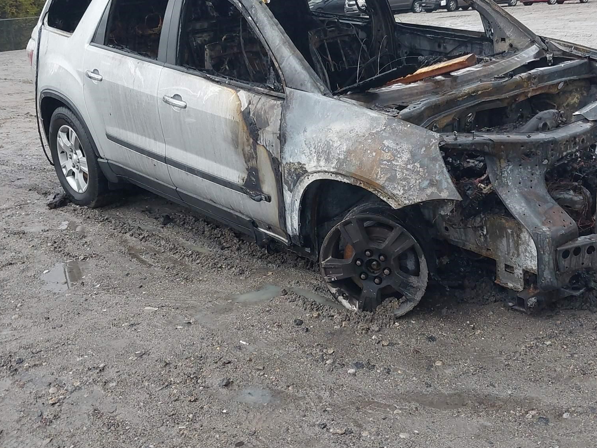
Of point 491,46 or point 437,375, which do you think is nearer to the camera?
point 437,375

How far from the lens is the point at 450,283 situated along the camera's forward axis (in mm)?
4601

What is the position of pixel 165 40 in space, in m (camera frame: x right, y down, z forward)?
(-0.87, -1.20, 5.08)

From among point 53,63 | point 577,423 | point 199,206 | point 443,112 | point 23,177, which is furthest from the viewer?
point 23,177

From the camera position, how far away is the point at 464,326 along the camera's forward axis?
4232 millimetres

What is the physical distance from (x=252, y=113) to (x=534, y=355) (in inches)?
80.1

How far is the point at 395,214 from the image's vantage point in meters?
4.12

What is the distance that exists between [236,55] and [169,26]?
47 cm

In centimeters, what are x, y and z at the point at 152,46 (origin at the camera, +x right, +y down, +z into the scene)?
(-103, -125, 547)

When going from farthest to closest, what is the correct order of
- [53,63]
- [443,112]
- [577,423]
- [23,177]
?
[23,177] > [53,63] > [443,112] > [577,423]

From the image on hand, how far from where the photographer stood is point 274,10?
557 centimetres

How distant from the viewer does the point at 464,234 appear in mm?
4025

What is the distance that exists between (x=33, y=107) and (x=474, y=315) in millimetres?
10459

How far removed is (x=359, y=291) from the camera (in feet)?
14.6

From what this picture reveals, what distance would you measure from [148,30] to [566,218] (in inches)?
134

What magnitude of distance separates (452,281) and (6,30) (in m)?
25.9

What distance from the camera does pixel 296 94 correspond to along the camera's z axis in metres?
4.27

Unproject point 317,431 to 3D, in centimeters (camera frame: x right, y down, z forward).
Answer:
(9, 92, 346)

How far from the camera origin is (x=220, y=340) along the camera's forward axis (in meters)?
4.32

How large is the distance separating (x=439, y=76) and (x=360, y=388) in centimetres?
206

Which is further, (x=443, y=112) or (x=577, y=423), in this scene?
(x=443, y=112)

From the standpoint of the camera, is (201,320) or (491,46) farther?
(491,46)

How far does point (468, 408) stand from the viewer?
3545 mm
